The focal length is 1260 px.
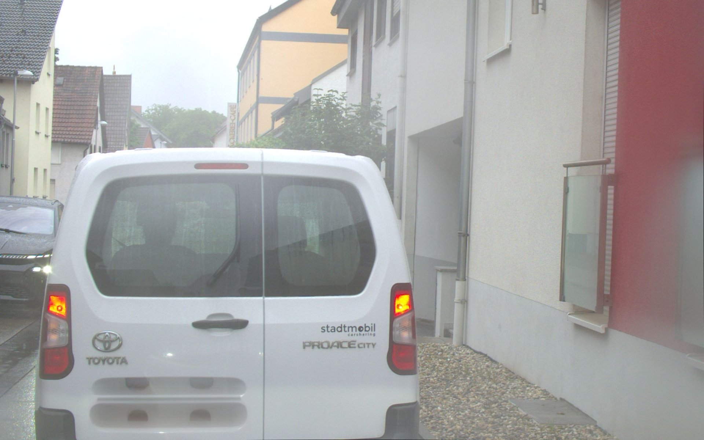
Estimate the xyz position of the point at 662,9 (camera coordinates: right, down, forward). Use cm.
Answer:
(193, -126, 777)

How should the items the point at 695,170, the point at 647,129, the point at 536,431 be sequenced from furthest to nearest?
the point at 536,431, the point at 647,129, the point at 695,170

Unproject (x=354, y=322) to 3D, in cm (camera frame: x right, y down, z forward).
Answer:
(2, 47, 557)

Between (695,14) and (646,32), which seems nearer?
(695,14)

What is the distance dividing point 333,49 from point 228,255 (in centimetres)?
4937

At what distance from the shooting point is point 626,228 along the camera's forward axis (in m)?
8.38

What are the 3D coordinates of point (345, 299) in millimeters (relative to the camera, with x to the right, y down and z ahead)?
(-20, 369, 5588)

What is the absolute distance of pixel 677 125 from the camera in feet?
24.3

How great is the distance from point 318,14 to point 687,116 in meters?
47.7

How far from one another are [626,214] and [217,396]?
394 centimetres

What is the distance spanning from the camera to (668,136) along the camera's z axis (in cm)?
765

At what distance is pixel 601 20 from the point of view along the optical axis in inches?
370

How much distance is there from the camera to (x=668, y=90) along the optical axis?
299 inches

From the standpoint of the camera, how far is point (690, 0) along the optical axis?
7356 millimetres

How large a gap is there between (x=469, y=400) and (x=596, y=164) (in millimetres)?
2153

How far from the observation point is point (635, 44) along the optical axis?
834cm

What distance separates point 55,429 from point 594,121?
5.37 meters

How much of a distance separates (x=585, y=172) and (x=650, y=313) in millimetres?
1790

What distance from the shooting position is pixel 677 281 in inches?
290

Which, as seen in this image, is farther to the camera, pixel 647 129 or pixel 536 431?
pixel 536 431

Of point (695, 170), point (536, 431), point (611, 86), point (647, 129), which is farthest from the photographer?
point (611, 86)

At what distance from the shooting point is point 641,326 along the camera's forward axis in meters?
7.99

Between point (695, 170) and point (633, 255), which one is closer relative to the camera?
point (695, 170)
